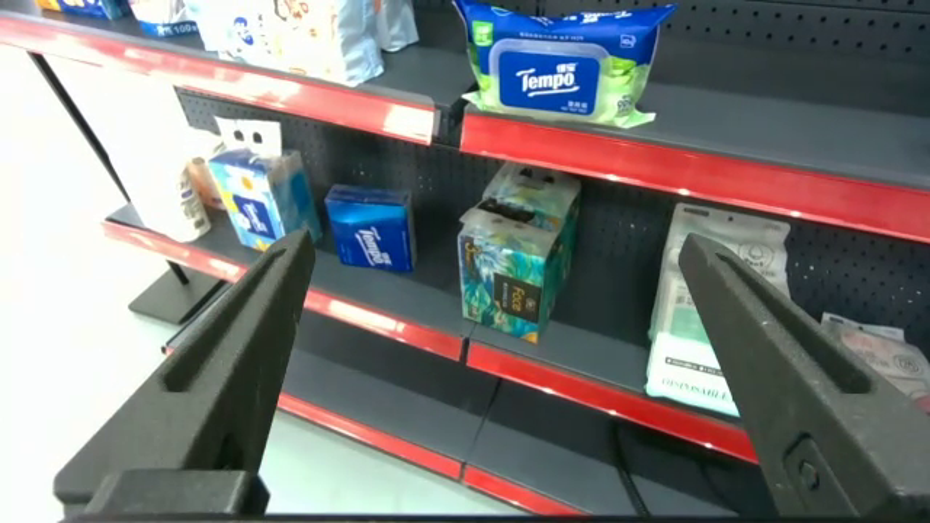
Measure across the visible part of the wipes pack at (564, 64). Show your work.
Real size ≈ 16.7 cm
Edges: (471, 62), (649, 67)
Apparent size = √((649 − 471)² + (67 − 62)²) = 178 px
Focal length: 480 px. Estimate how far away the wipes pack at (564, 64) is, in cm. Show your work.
Depth = focal length × real size ÷ apparent size = 480 × 16.7 ÷ 178 = 45.0 cm
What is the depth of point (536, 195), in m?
0.716
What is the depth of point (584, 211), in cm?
85.9
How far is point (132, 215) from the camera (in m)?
1.021
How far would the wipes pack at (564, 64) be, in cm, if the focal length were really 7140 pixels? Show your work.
Depth = focal length × real size ÷ apparent size = 7140 × 16.7 ÷ 178 = 669.9 cm
